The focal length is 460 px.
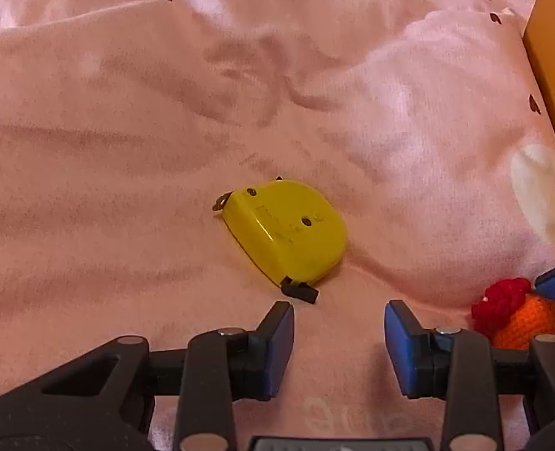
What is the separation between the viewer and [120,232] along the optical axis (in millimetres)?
185

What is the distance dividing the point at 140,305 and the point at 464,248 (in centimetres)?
16.1

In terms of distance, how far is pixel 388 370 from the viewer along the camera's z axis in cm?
19.0

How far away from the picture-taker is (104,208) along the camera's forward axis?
0.608ft

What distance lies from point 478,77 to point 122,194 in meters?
0.221

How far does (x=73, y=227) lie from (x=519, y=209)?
0.729ft

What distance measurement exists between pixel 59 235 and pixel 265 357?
0.104m

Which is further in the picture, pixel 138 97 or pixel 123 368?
pixel 138 97

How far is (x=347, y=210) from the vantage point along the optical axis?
0.246 metres

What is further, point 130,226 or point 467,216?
point 467,216

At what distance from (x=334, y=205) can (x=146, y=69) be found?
4.87 inches

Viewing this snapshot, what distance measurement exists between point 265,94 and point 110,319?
156mm

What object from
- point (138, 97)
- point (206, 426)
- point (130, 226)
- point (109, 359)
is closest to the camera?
point (206, 426)

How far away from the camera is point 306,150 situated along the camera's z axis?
9.99 inches

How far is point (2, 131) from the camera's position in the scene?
16.7 cm

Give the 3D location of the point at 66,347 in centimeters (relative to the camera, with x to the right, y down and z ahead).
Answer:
(-7.8, 4.4, 15.1)

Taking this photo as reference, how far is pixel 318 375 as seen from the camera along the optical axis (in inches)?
6.99

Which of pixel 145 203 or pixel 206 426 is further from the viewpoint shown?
pixel 145 203

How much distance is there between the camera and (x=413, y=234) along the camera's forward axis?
23.4 cm

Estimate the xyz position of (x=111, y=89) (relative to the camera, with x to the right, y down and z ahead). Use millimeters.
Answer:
(-82, -64, 207)

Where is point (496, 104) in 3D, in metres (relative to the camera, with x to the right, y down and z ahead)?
(0.133, -0.074, 0.251)

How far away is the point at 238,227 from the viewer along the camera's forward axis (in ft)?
0.697

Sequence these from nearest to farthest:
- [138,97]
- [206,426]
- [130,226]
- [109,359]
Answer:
[206,426], [109,359], [130,226], [138,97]
